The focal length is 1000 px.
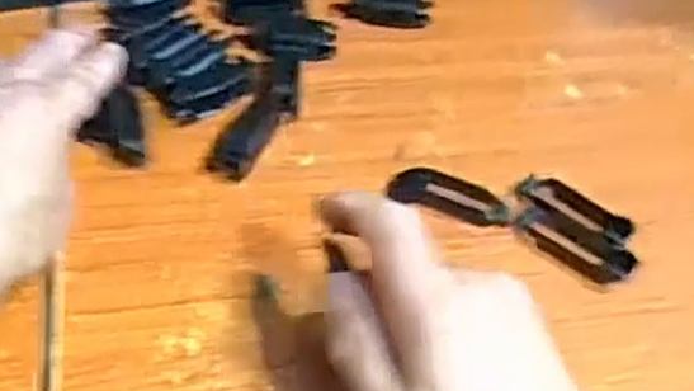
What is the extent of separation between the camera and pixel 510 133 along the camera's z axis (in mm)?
513

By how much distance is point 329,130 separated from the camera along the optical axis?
49.6 centimetres

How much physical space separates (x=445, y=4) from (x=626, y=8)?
109mm

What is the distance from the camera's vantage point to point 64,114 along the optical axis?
41.5cm

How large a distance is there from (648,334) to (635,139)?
0.360 feet

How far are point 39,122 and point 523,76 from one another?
0.262m

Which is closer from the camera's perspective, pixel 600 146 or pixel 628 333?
pixel 628 333

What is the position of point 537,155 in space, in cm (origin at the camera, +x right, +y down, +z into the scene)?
(9.5, -2.0, 50.4)

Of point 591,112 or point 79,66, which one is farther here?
point 591,112

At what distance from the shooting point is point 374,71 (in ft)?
1.726

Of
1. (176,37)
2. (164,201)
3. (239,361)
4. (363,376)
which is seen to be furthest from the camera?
(176,37)

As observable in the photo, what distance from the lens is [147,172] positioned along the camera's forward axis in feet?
1.505

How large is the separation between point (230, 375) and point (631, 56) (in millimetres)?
301

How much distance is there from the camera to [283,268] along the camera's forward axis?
43.5 centimetres

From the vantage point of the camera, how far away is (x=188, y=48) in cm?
51.0

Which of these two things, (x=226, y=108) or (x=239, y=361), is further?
(x=226, y=108)

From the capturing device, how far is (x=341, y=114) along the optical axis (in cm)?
50.4

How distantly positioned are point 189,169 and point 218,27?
97 millimetres

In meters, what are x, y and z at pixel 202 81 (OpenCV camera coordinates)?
(-0.072, -0.056, 0.498)

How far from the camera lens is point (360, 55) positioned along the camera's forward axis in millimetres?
533

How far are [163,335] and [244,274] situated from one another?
0.046 m

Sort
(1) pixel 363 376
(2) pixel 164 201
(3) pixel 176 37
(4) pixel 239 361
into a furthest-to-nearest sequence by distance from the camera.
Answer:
(3) pixel 176 37 > (2) pixel 164 201 > (4) pixel 239 361 > (1) pixel 363 376

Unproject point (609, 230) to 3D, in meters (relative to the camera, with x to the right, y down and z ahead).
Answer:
(0.120, 0.016, 0.457)
